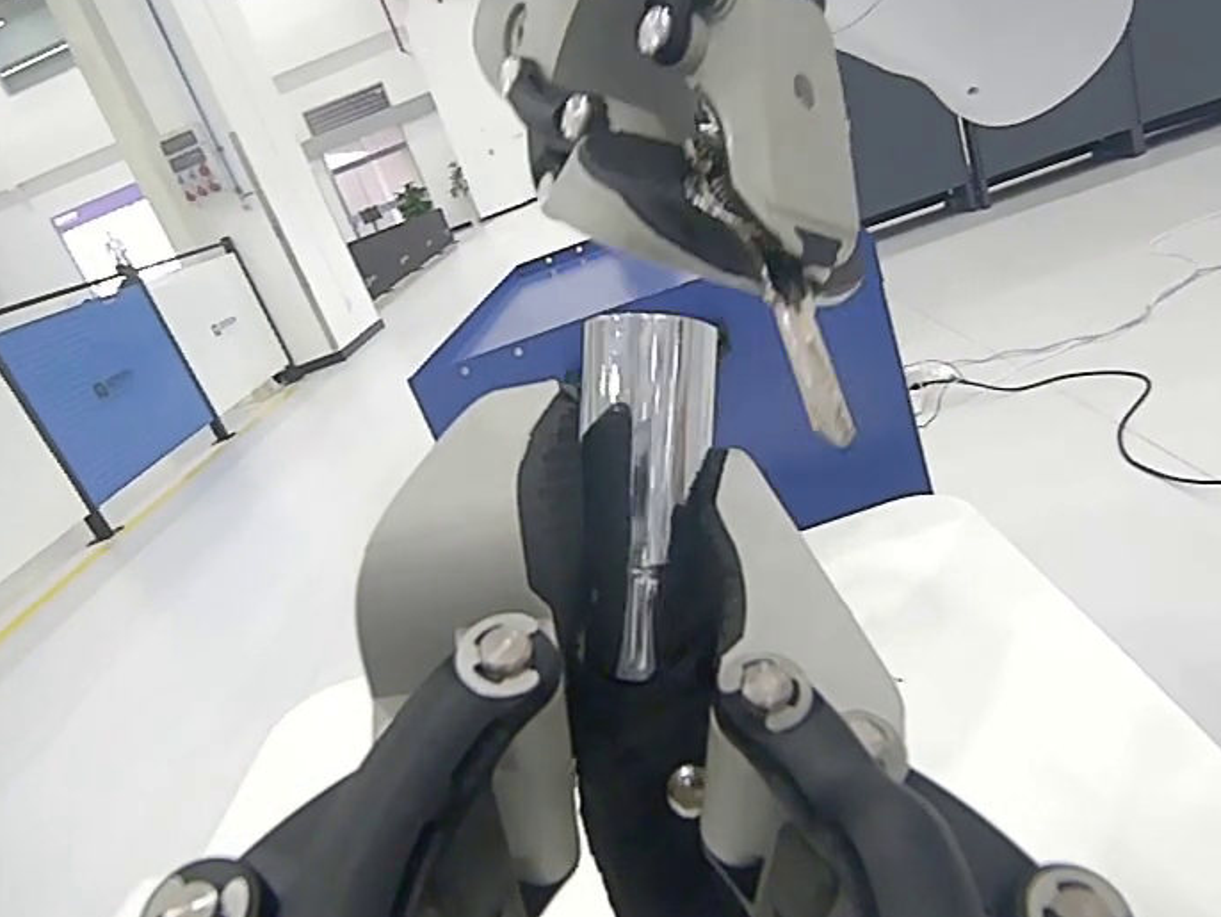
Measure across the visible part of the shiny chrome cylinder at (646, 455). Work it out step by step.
True span ~ 5.0 cm
Edges: (639, 679), (652, 315)
Apparent span = sqrt((652 - 639)**2 + (679 - 315)**2) = 364 px
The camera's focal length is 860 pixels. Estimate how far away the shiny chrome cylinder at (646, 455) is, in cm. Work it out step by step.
Depth = focal length * true span / apparent span = 860 * 5.0 / 364 = 11.8 cm
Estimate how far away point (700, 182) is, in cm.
15.4
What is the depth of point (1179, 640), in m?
1.299
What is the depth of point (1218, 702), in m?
1.163
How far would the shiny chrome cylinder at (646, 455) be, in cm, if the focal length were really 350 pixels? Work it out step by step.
Depth = focal length * true span / apparent span = 350 * 5.0 / 364 = 4.8 cm
